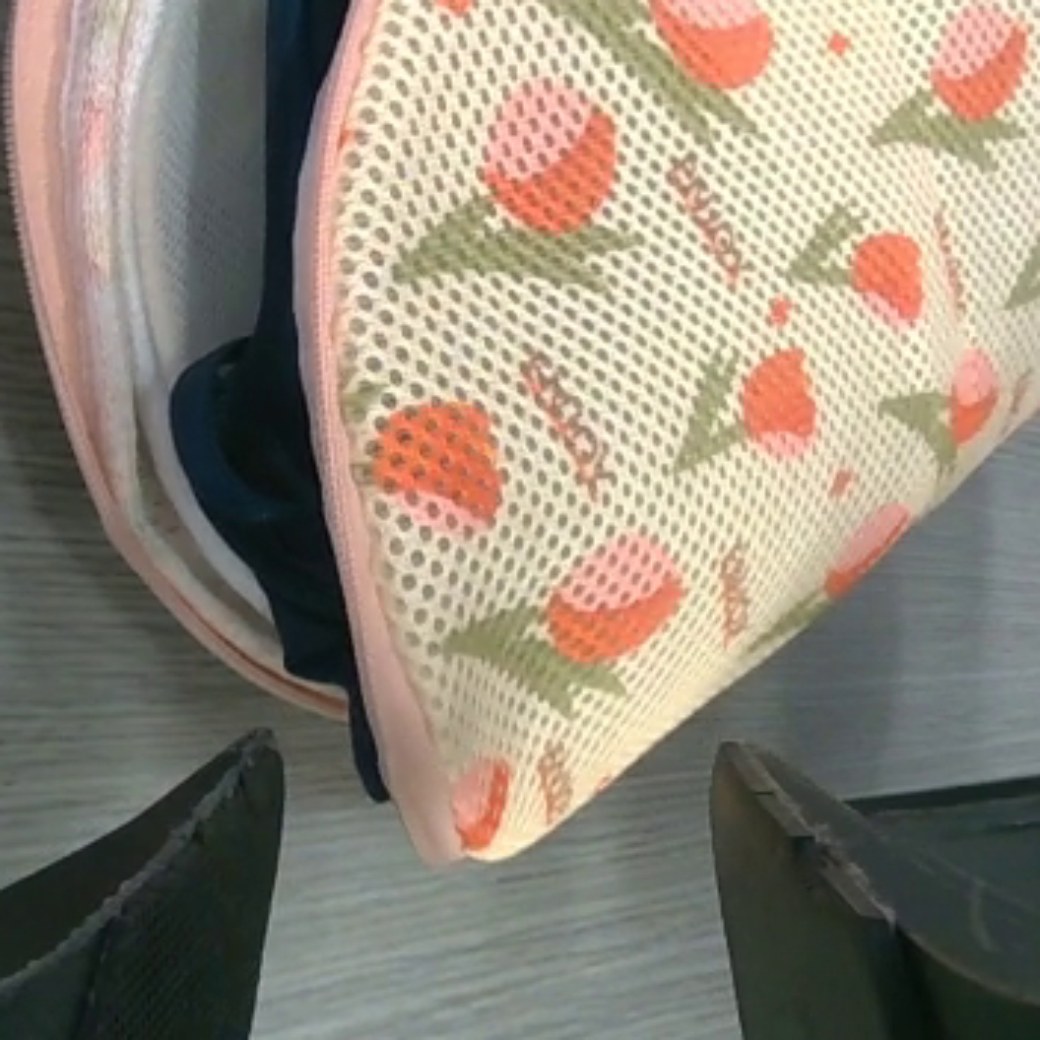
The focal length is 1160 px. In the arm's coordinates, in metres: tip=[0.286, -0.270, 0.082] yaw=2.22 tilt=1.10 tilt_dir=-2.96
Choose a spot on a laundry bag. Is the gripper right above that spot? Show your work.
Laundry bag: at (536, 288)
Going straight down, the gripper lands at: (415, 761)
Gap right in the image ≈ 0.014 m
Gap up in the image ≈ 0.068 m
Image right, in the arm's axes = (cos(yaw), sin(yaw)) = (cos(2.22), sin(2.22)) = (-0.605, 0.797)
Image up, in the arm's axes = (-sin(yaw), cos(yaw)) = (-0.797, -0.605)
Move = gap right * image right + gap up * image up = 0.014 * (-0.605, 0.797) + 0.068 * (-0.797, -0.605) = (-0.063, -0.030) m
New position = tip + move = (0.286, -0.270) + (-0.063, -0.030) = (0.223, -0.300) m
Distance to move = sqrt((-0.063)^2 + (-0.030)^2) = 0.070 m
Lined up (within 0.02 m)? 0.070 >= 0.02, so no
